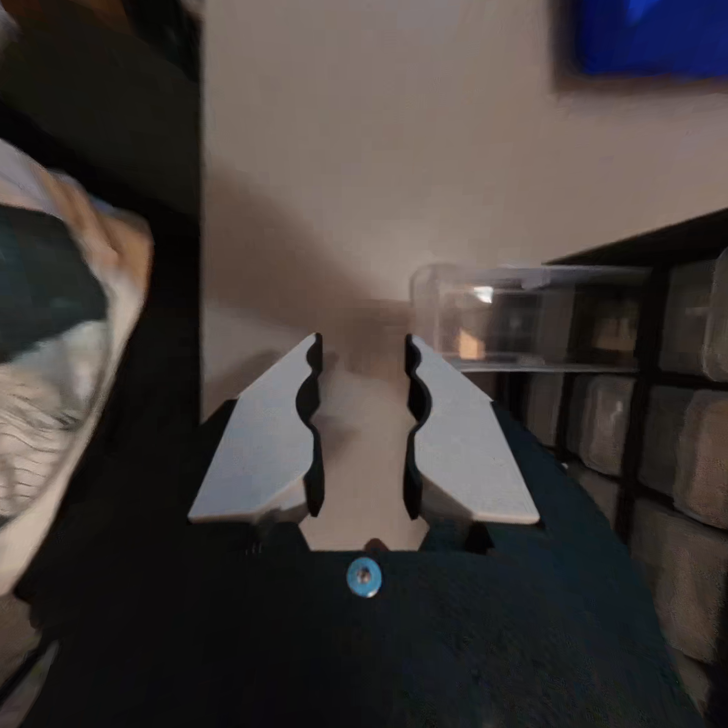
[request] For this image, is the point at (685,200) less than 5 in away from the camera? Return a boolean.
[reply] False
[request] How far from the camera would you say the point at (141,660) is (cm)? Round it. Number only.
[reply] 4
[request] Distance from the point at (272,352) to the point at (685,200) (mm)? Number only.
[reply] 398
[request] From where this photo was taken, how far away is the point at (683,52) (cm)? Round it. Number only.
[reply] 24
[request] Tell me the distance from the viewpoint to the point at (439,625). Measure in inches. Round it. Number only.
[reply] 2
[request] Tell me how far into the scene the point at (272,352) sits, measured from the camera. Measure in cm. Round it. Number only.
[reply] 23
